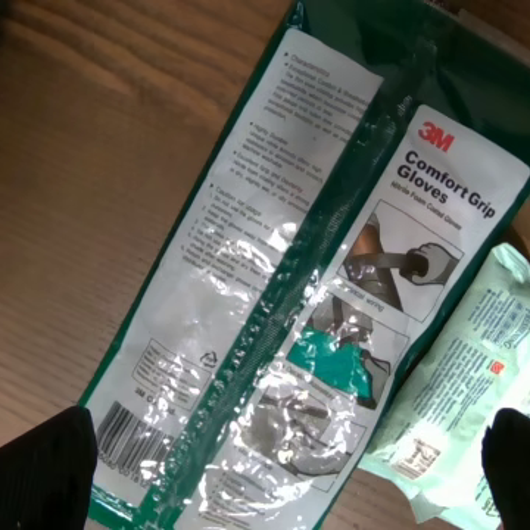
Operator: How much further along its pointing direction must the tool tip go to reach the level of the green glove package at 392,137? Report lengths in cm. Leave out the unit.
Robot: 14.4
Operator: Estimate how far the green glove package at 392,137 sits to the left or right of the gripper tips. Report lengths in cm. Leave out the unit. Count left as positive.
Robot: -4.7
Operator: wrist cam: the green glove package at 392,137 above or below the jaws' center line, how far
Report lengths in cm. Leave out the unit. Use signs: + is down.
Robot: -3.0
